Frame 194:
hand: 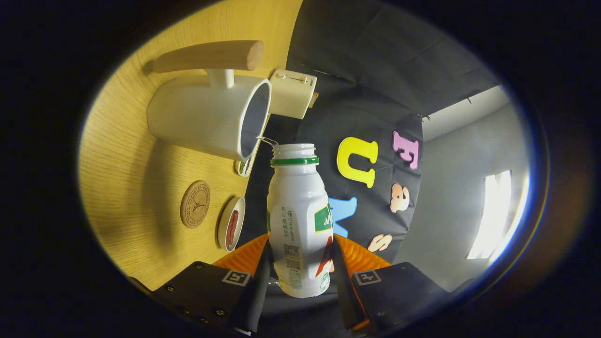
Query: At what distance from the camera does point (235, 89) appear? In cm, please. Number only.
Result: 8.3
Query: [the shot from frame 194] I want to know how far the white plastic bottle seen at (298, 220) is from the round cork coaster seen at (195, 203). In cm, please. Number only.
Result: 18.4
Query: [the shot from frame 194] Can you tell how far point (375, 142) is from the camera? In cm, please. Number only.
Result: 86.4
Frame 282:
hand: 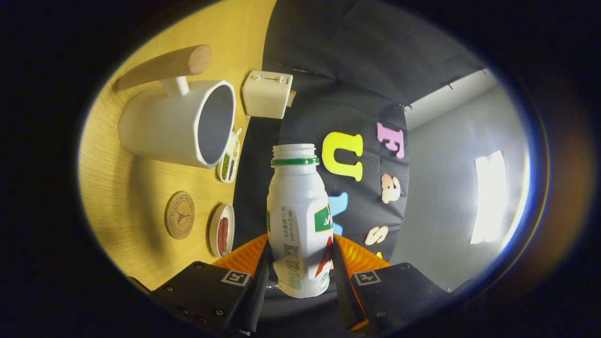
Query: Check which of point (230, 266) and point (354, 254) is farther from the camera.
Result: point (354, 254)
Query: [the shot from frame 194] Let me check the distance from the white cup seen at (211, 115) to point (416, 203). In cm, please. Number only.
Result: 127.6
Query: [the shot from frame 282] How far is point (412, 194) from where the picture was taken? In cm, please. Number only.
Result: 101.1
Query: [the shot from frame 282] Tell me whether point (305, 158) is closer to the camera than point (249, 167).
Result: yep
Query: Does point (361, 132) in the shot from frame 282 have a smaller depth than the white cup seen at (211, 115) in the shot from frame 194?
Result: nope
